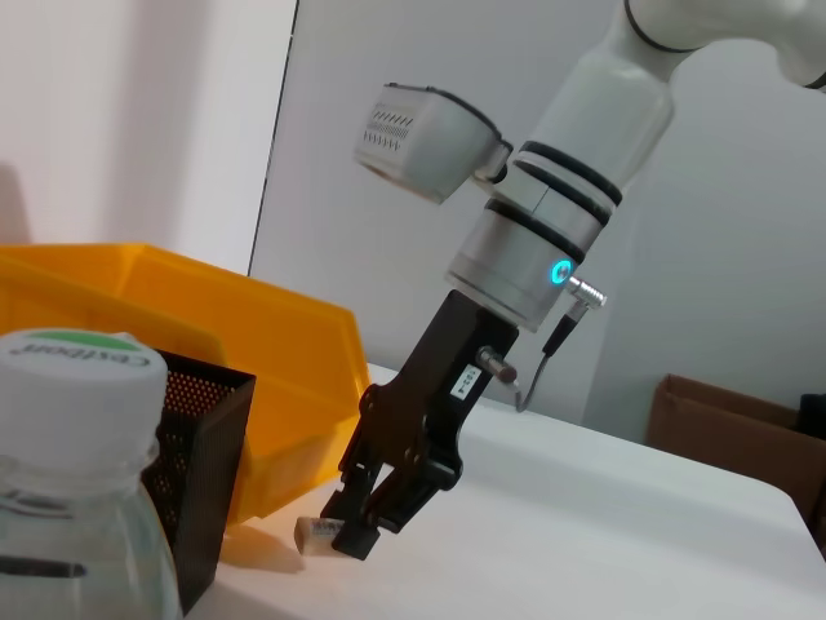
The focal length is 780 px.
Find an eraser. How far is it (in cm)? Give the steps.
Pixel: (314, 532)
Edge pixels: (294, 536), (334, 536)
Size in pixels = 334 - 294 = 40 px
Physical size: about 2.1 cm
Distance from the camera = focal length * physical size / size in pixels = 780 * 2.1 / 40 = 41.0 cm
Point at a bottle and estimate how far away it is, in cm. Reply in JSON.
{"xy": [84, 549], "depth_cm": 14.7}
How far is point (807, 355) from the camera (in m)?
2.596
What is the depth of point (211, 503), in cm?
35.3
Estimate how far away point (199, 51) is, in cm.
69.4
